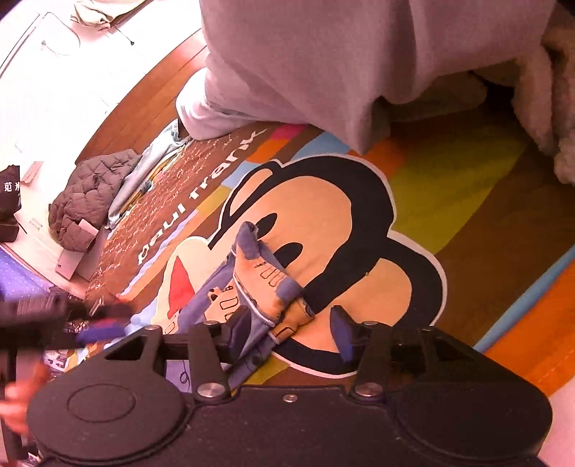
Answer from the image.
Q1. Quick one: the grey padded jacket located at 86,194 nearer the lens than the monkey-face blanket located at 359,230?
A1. no

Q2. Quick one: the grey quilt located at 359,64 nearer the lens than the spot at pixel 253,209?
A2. yes

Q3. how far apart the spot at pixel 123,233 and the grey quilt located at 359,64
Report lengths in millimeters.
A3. 1148 mm

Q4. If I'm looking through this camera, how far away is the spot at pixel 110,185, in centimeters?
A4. 132.2 cm

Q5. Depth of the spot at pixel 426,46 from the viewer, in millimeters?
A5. 84 mm

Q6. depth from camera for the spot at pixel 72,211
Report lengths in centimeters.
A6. 116.9 cm

